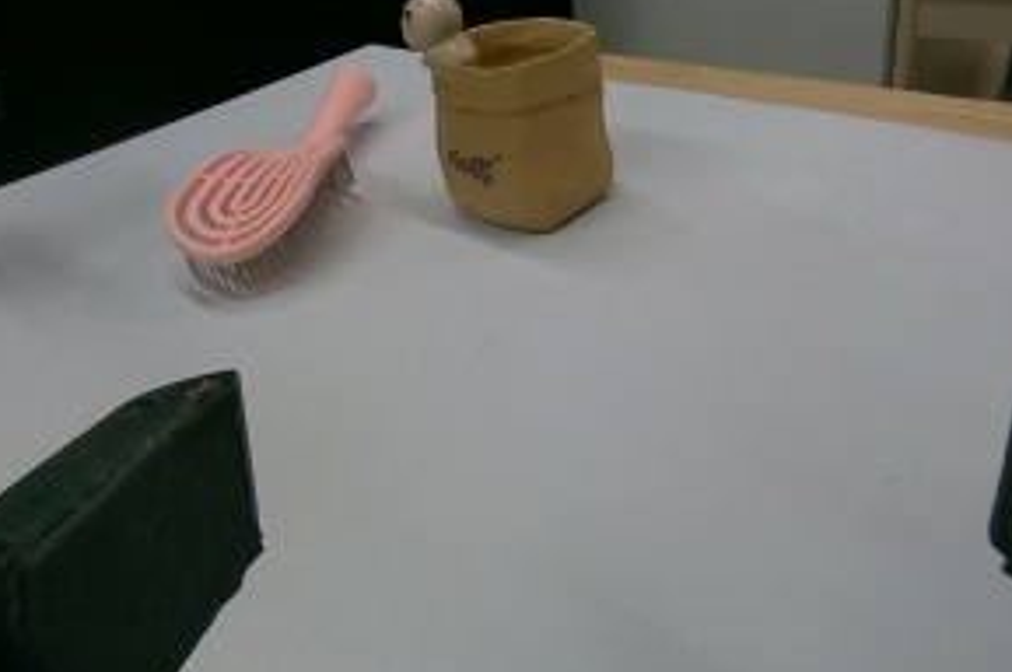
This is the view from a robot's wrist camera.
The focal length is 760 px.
- distance from camera to the brush handle at (348, 92)?
- It's about 48.0 cm away.
- Before I do anything, I need to know how wide the tan cup at (520, 103) is.
- Around 7.4 cm, I'd say.
